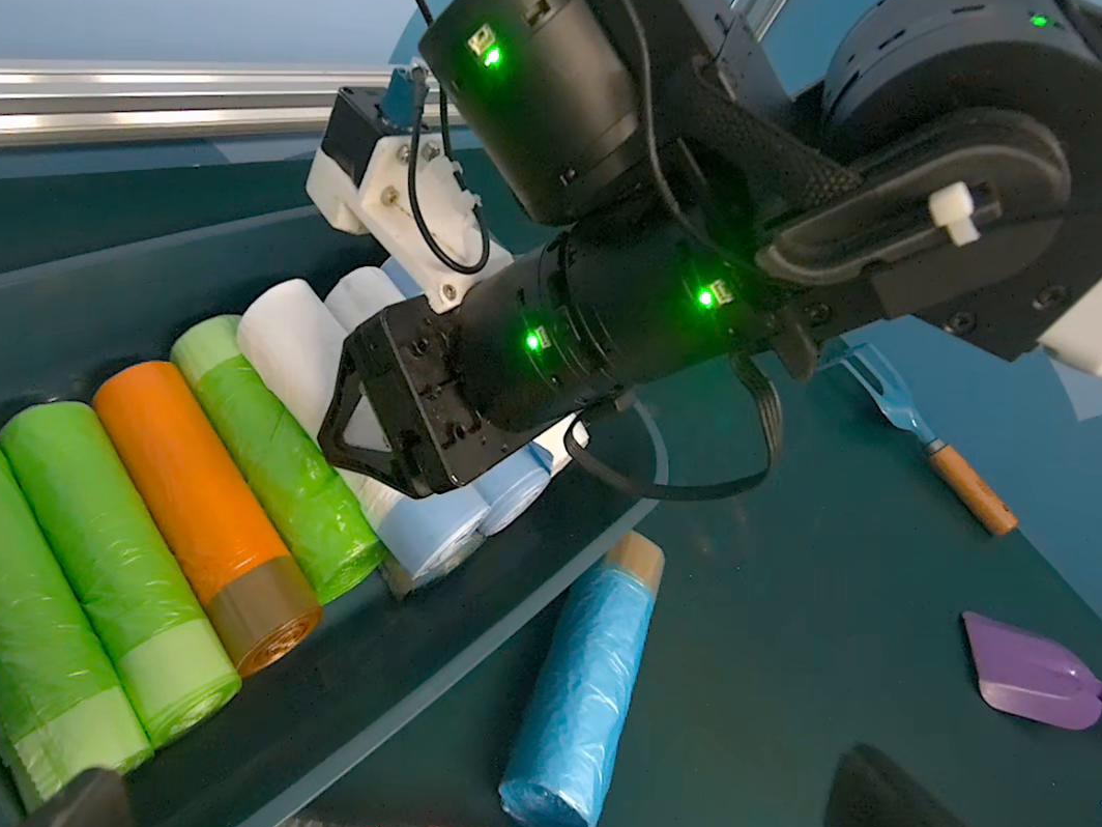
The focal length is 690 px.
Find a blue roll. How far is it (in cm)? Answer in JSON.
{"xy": [569, 739], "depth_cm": 31.3}
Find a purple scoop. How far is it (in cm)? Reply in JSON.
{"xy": [1038, 683], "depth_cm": 47.5}
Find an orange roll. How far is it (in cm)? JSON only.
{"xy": [251, 589], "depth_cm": 29.2}
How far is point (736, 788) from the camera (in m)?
0.372
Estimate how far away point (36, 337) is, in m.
0.329
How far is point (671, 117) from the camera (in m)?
0.165
